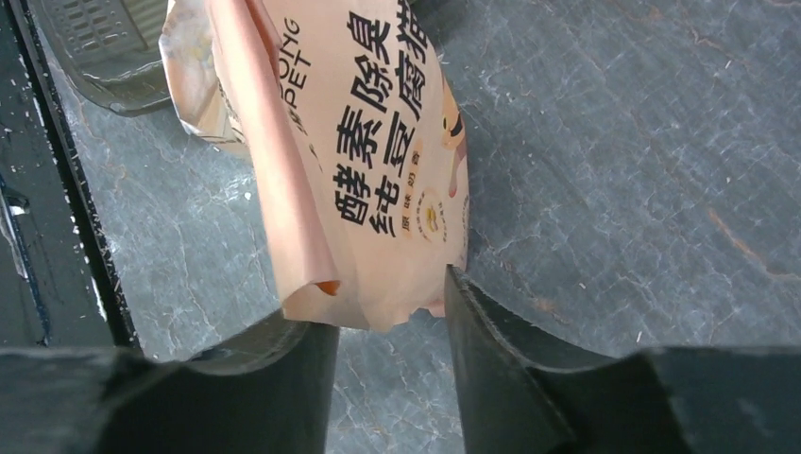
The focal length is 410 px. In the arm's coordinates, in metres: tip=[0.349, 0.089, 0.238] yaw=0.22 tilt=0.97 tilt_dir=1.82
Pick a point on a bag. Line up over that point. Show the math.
Bag: pixel (307, 82)
Spot straight below the gripper: (406, 267)
Error right in the picture ~ -0.022 m
Error up in the picture ~ 0.057 m
Picture right, in the arm's axes = (cos(yaw), sin(yaw)) = (cos(0.22), sin(0.22)) = (0.976, 0.218)
Picture up, in the arm's axes = (-sin(yaw), cos(yaw)) = (-0.218, 0.976)
Move = error right * picture right + error up * picture up = -0.022 * (0.976, 0.218) + 0.057 * (-0.218, 0.976) = (-0.034, 0.051) m
Goal = tip + move = (0.349, 0.089) + (-0.034, 0.051) = (0.315, 0.140) m
Length of the move = sqrt((-0.034)**2 + 0.051**2) = 0.061 m
Lined up already (within 0.02 m)? 0.061 >= 0.02, so no
